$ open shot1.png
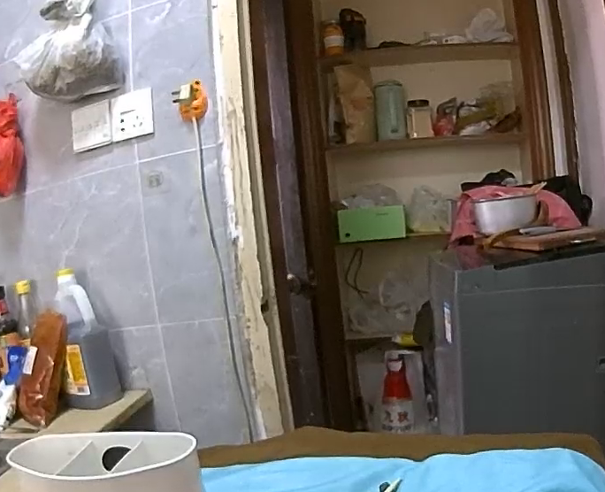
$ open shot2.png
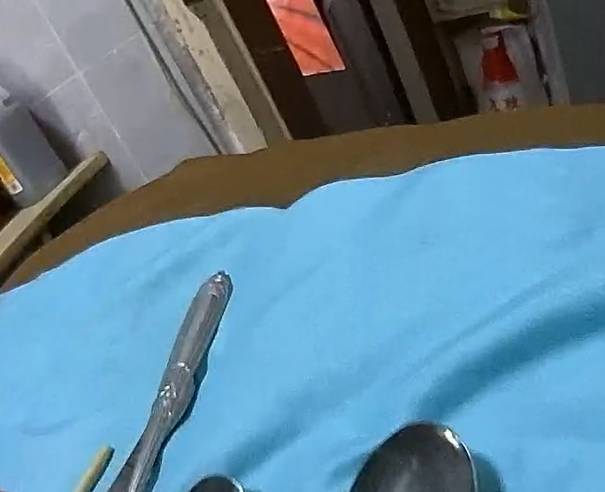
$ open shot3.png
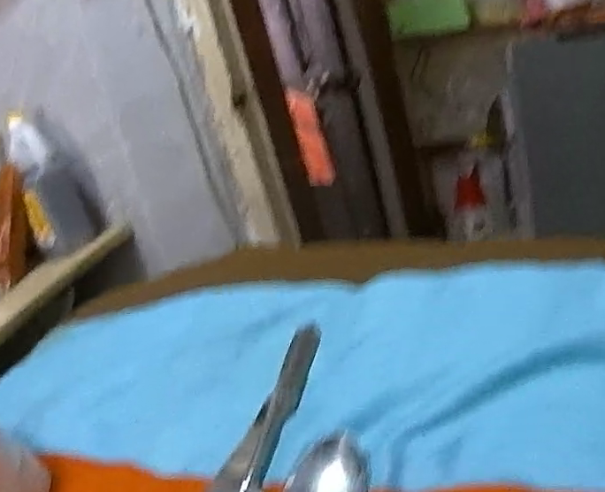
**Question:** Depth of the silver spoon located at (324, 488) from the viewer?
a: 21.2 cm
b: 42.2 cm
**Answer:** a

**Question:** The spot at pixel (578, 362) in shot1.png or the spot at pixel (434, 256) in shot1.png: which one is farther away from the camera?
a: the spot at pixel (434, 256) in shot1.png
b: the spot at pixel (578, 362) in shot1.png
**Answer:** a

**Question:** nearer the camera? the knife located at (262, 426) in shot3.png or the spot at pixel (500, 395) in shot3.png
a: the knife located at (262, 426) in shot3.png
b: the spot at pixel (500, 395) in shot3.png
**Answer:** b

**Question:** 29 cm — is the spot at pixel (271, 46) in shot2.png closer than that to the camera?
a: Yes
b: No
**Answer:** b

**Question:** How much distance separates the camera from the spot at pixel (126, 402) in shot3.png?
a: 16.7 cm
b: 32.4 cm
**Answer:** b

